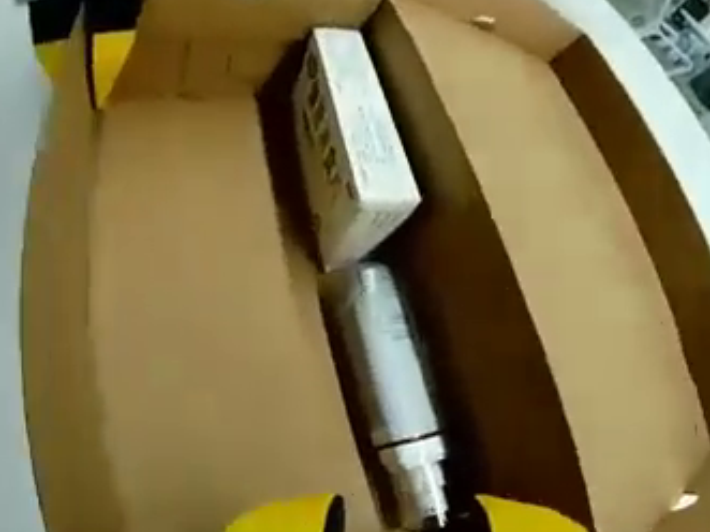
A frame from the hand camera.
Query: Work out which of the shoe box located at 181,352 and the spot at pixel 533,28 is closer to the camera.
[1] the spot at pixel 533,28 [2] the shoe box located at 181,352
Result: 2
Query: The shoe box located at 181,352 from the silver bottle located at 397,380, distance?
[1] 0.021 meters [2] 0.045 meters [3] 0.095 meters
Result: 3
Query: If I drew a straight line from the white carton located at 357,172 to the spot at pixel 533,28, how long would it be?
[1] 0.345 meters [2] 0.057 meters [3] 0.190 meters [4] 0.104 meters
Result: 3
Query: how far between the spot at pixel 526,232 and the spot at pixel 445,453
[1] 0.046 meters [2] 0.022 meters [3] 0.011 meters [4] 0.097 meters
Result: 4
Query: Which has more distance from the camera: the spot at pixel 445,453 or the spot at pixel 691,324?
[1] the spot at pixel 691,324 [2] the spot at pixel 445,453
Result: 1
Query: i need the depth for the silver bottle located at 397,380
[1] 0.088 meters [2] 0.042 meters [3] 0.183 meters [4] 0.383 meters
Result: 3
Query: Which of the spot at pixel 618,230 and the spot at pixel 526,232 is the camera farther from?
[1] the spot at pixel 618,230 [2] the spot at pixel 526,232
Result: 1
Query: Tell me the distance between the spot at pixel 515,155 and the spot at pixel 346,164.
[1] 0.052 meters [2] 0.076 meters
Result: 2
